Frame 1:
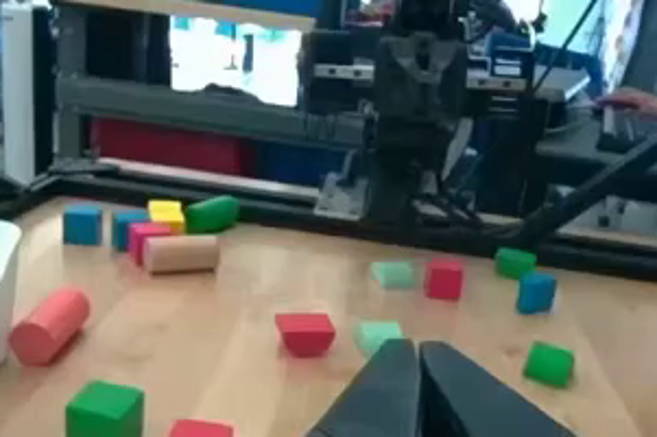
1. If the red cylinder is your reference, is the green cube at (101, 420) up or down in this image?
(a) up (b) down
(b) down
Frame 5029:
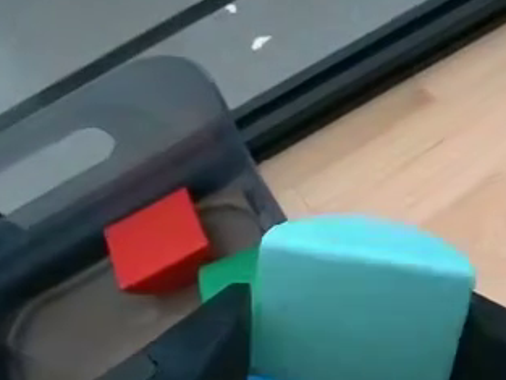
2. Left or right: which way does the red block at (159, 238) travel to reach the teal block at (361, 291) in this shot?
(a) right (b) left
(a) right
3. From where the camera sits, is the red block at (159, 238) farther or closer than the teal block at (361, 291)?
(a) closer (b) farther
(b) farther
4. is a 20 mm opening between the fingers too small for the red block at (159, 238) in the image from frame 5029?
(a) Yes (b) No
(a) Yes
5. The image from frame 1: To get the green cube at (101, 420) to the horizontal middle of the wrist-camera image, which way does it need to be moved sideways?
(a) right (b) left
(a) right
